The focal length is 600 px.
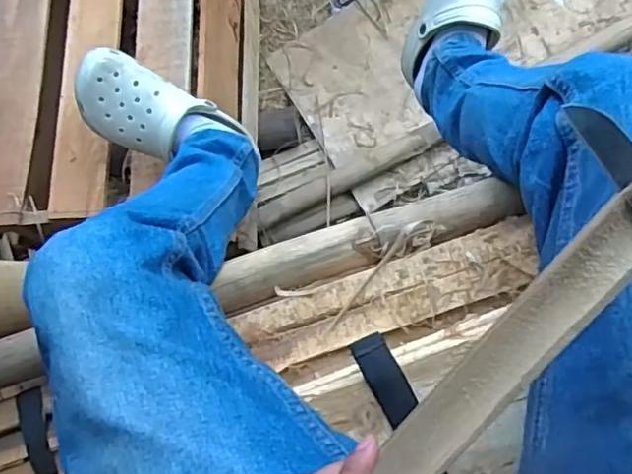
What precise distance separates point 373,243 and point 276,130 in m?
0.706

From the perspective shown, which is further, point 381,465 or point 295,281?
point 295,281

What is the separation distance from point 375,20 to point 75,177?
70.9 centimetres

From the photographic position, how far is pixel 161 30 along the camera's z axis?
90.5 centimetres

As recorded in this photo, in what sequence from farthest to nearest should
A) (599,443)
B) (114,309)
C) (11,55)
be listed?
(11,55)
(114,309)
(599,443)

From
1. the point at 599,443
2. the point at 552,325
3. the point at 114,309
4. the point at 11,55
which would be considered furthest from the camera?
the point at 11,55

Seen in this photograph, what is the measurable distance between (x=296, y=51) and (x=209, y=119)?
54.7 cm

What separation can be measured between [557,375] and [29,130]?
819 millimetres

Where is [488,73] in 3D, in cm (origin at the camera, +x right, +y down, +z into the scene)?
(17.6, -16.9, 60.5)

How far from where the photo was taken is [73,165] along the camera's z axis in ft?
2.895

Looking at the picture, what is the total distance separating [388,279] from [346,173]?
0.655m

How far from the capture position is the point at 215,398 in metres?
0.376

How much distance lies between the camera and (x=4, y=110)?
910 mm

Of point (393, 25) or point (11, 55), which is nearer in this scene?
point (11, 55)

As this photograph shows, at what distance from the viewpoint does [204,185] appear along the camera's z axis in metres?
0.611

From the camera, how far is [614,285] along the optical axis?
27.6 centimetres

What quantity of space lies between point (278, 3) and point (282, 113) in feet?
0.835

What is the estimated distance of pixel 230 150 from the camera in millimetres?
711

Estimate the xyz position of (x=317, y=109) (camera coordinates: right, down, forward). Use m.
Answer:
(0.004, -0.270, 1.246)

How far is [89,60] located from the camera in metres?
0.713

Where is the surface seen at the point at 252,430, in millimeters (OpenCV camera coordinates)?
(-39, 115, 374)

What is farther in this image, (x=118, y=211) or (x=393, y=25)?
(x=393, y=25)

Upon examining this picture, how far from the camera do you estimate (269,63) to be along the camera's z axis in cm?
124.9
